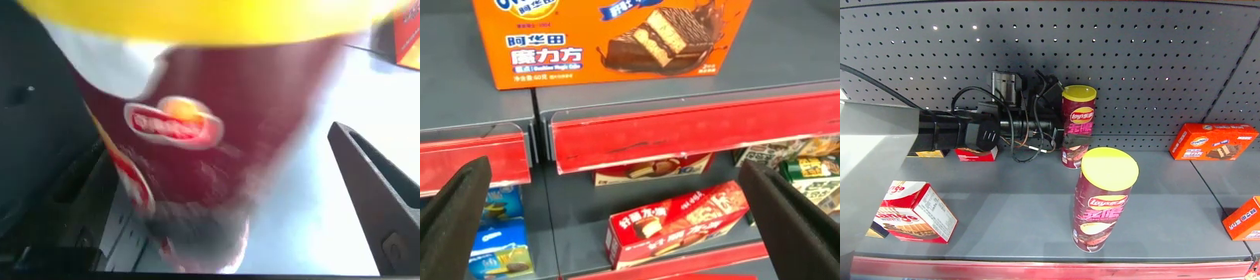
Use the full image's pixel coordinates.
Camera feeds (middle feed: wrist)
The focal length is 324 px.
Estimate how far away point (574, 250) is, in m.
0.615
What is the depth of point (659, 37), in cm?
23.7
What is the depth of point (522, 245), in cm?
48.9
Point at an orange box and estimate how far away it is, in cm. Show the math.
Pixel: (611, 39)
Edges: (484, 45), (731, 45)
Span in the image = 731 − 484 = 247 px
Real span ≈ 18.5 cm
Distance = focal length × real span ÷ span in the image = 324 × 18.5 ÷ 247 = 24.3 cm
